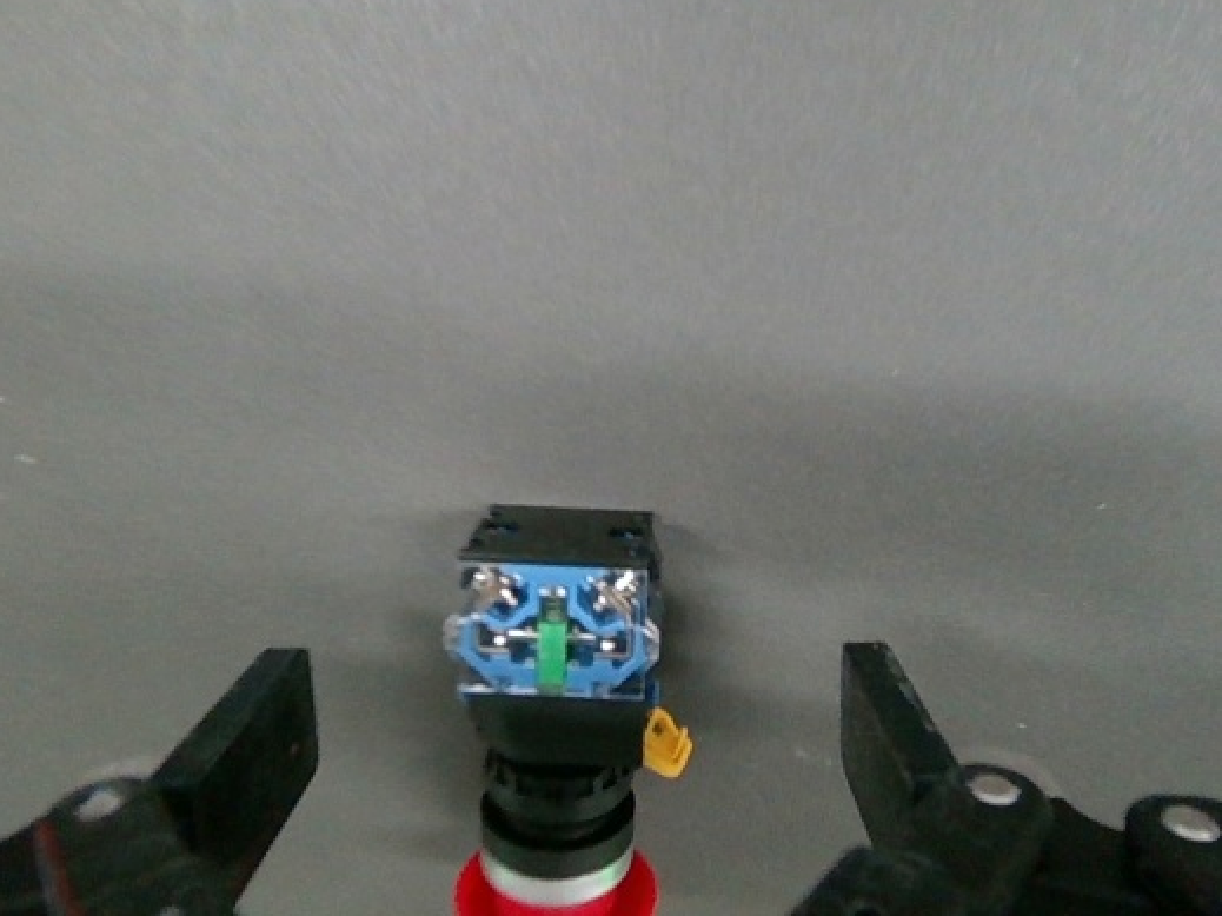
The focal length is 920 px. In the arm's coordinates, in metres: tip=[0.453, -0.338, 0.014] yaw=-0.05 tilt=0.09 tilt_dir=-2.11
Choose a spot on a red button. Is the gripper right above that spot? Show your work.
Red button: at (554, 669)
Where the gripper would land: (581, 705)
Offset right in the picture ~ -0.004 m
Offset up in the picture ~ 0.011 m
Picture right, in the arm's axes = (cos(yaw), sin(yaw)) = (cos(-0.05), sin(-0.05)) = (0.999, -0.050)
Picture up, in the arm's axes = (-sin(yaw), cos(yaw)) = (0.050, 0.999)
Move = offset right * picture right + offset up * picture up = -0.004 * (0.999, -0.050) + 0.011 * (0.050, 0.999) = (-0.003, 0.011) m
Goal = tip + move = (0.453, -0.338) + (-0.003, 0.011) = (0.450, -0.327) m
Length of the move = sqrt((-0.003)**2 + 0.011**2) = 0.011 m
Lined up (within 0.02 m)? 0.011 < 0.02, so yes
